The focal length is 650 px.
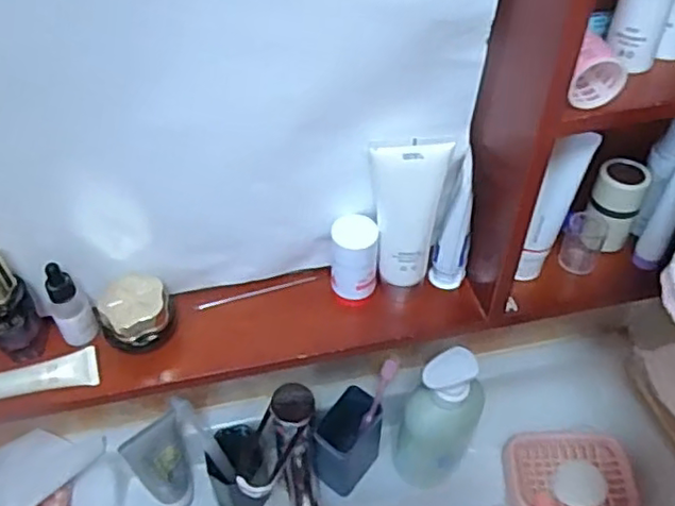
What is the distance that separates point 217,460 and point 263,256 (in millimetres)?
253

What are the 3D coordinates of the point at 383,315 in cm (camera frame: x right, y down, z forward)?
(3.8, 5.2, 56.6)

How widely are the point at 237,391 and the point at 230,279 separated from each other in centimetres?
19.9

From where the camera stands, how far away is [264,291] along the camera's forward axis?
0.554m

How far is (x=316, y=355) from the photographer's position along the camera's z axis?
0.524 meters

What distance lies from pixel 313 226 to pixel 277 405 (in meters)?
0.196

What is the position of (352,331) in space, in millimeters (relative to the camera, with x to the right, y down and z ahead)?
(11, 65, 564)

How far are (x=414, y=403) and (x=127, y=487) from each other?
1.083ft

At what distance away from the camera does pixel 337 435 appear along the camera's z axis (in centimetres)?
70.1

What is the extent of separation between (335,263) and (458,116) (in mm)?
154

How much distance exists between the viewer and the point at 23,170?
0.444 m

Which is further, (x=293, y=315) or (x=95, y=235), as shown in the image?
(x=293, y=315)

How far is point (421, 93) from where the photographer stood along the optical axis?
0.432m

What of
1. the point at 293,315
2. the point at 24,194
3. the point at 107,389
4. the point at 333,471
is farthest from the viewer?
the point at 333,471

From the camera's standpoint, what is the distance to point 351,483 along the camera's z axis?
0.743 meters

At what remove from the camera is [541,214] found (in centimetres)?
51.3

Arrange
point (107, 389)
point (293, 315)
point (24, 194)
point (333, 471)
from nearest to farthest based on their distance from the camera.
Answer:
1. point (24, 194)
2. point (107, 389)
3. point (293, 315)
4. point (333, 471)

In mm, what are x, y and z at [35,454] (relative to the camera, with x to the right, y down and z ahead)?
(-312, 206, 667)

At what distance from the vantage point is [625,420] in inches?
30.77

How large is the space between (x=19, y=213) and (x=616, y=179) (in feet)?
1.531

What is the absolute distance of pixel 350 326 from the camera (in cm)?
56.2

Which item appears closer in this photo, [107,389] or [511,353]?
[107,389]
